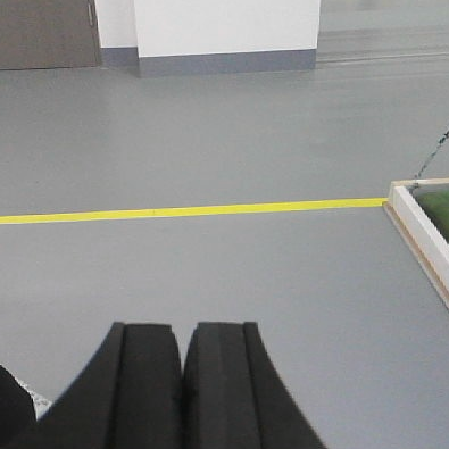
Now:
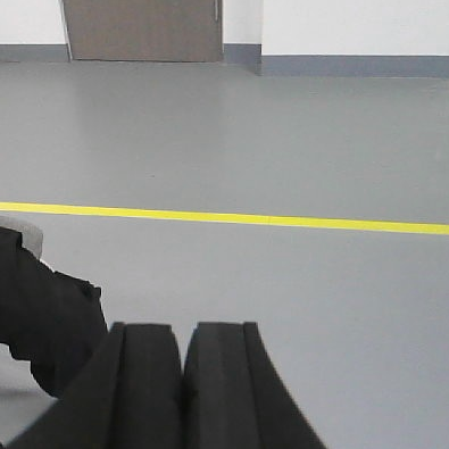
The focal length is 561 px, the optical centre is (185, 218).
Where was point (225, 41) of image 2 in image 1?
[102, 45]
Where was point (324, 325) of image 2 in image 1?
[207, 303]
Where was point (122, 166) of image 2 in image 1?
[4, 175]
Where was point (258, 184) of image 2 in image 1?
[142, 180]
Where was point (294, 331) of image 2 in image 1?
[180, 312]
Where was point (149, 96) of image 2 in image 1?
[29, 103]
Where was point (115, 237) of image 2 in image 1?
[0, 244]
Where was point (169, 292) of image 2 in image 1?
[58, 291]
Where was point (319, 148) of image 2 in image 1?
[198, 141]
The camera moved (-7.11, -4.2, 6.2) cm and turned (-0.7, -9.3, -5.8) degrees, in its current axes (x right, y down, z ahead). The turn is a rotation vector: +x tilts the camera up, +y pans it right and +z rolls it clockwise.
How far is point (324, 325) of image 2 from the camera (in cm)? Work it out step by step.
Match in image 1: (207, 303)
Lens distortion: small
With the camera's turn undone = (207, 303) rotated by (0.7, 9.3, 5.8) degrees = (291, 304)
Parallax in x = 291 - 324 = -33 px
Pixels from centre = 291 - 185 = 106 px
Depth = (focal length × move right - pixels from centre × move ahead) / parallax = (561 × (-7.11) - 106 × 6.2) / (-33) = (-3988.71 - 657.2) / (-33) = -4645.91 / (-33) = 140.8 cm
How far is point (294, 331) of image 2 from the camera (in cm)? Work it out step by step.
Match in image 1: (180, 312)
Lens distortion: small
With the camera's turn undone = (180, 312) rotated by (0.7, 9.3, 5.8) degrees = (262, 310)
Parallax in x = 262 - 294 = -32 px
Pixels from centre = 262 - 185 = 77 px
Depth = (focal length × move right - pixels from centre × move ahead) / parallax = (561 × (-7.11) - 77 × 6.2) / (-32) = (-3988.71 - 477.4) / (-32) = -4466.11 / (-32) = 139.6 cm
